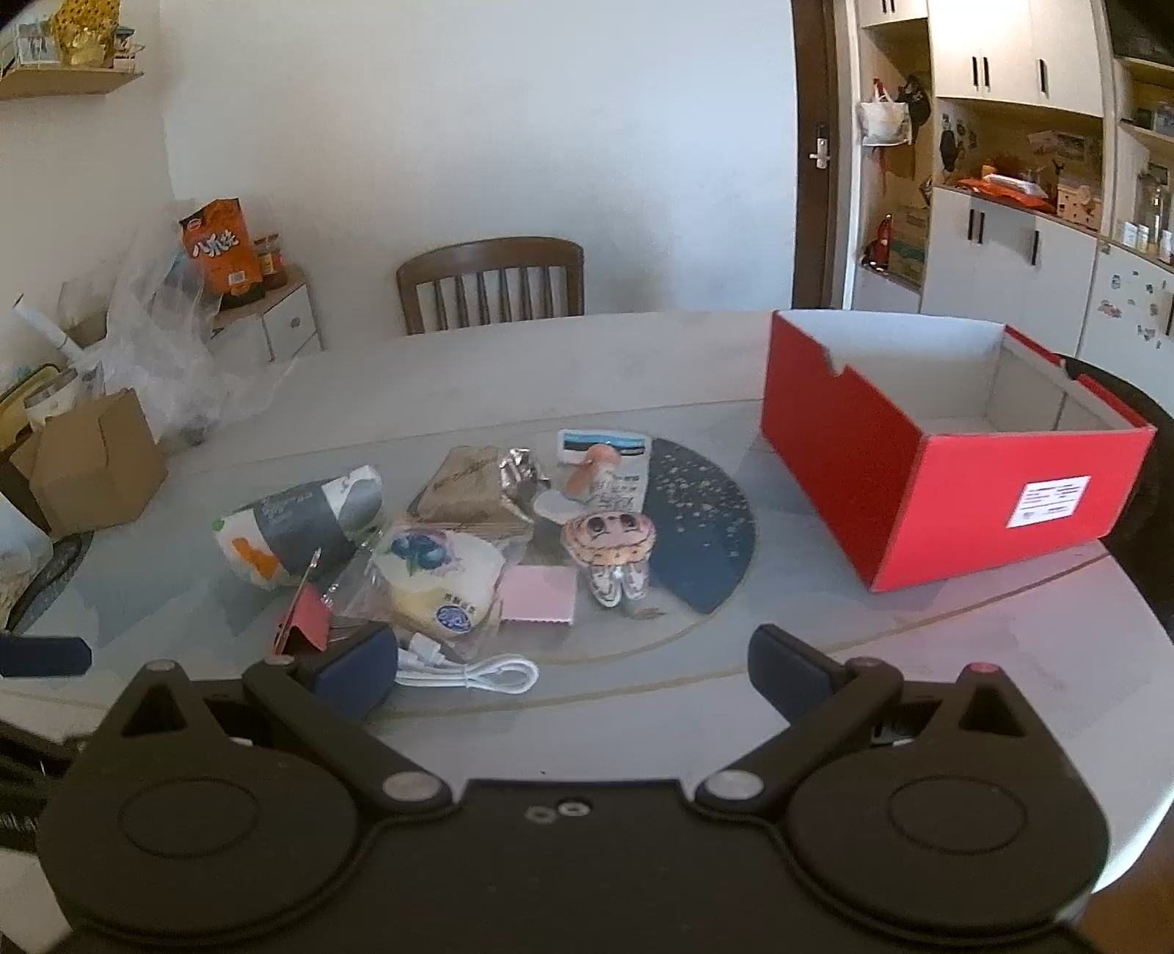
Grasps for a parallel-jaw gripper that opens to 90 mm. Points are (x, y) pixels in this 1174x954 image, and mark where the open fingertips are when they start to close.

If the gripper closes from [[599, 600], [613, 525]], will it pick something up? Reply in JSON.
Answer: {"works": false, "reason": "slips"}

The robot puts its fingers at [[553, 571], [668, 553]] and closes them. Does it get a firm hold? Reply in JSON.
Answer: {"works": true}

